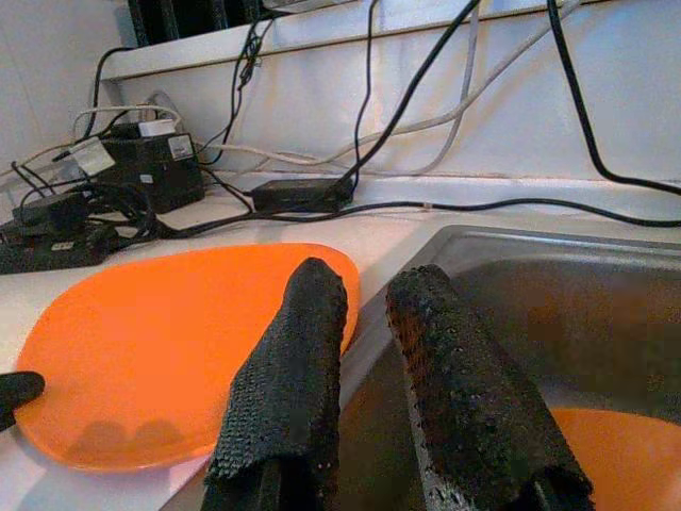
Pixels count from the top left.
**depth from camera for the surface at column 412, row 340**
~8.3 cm

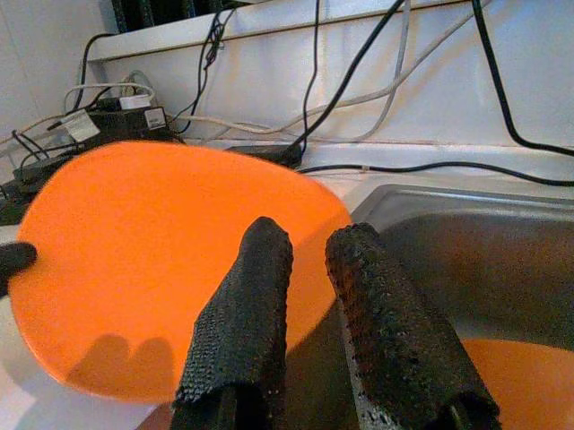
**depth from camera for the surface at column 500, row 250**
~36.1 cm

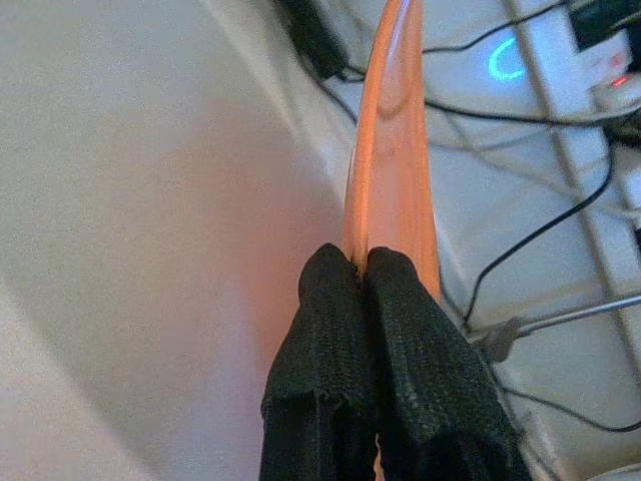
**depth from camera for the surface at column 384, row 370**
~6.4 cm

